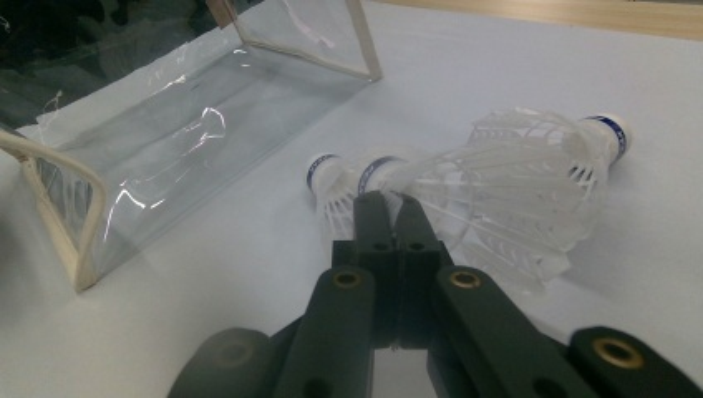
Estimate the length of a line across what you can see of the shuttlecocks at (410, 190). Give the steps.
Real size ≈ 13.0 cm
Opposite edges: (307, 183), (602, 205)
Size in pixels = √((602 - 307)² + (205 - 183)²) = 296 px
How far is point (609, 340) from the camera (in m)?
0.055
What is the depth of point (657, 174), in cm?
16.8
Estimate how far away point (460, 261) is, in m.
0.131
